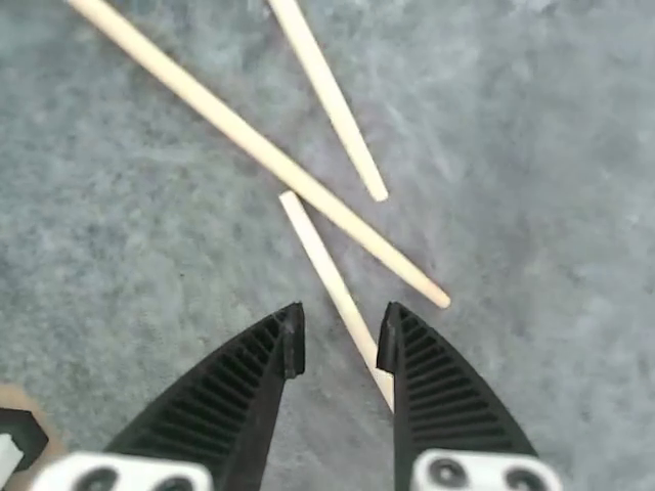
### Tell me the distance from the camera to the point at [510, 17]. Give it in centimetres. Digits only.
12.3

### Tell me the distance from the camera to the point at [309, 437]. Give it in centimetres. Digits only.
16.3

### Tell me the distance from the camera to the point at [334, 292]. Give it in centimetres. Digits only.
14.4

